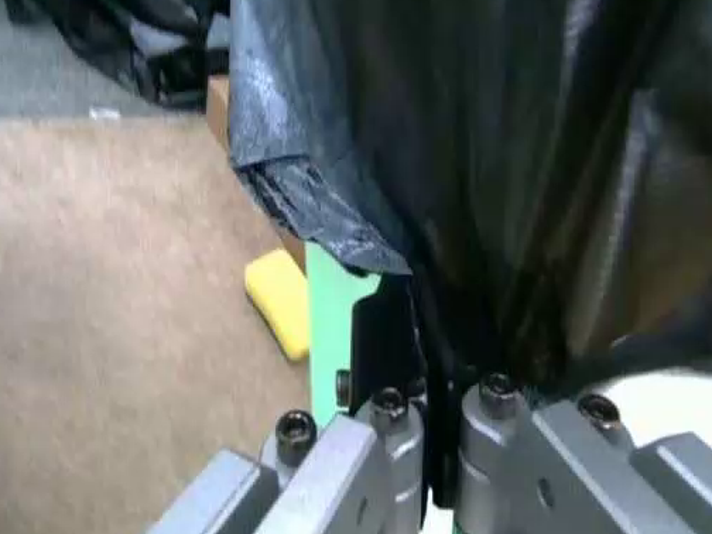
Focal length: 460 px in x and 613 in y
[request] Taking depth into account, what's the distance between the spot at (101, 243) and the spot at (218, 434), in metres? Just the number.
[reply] 0.23
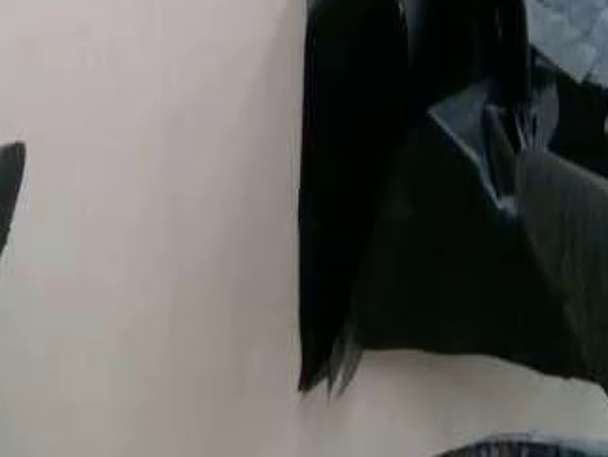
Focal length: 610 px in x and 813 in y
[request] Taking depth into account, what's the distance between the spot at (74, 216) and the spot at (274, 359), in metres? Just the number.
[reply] 0.21
